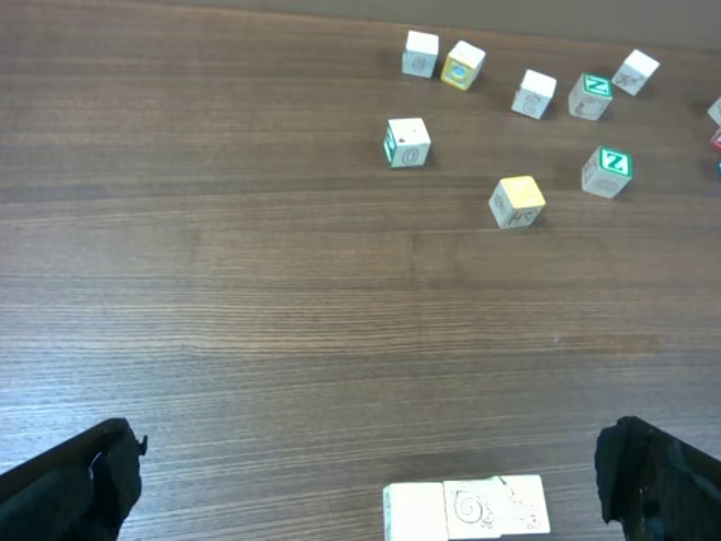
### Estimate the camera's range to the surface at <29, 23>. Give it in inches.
18.3 in

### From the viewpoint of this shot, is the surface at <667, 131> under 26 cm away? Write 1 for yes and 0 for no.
0

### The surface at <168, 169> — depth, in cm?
39.8 cm

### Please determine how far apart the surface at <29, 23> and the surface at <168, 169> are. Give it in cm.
22.7 cm

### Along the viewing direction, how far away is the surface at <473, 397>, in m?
0.332 m

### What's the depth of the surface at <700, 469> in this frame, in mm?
69 mm

